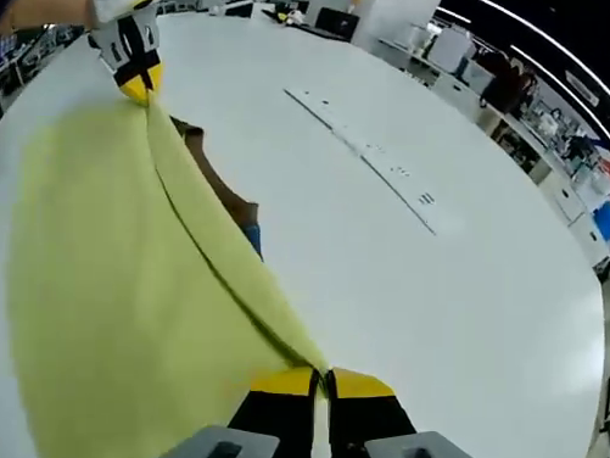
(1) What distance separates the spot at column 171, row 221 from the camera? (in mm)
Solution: approximately 152mm
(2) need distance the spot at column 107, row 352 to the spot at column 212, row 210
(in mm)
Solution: approximately 108mm
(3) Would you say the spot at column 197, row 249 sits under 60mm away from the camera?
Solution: no
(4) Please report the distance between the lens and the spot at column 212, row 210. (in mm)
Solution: approximately 159mm
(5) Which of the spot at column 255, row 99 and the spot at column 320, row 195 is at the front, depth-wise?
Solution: the spot at column 320, row 195
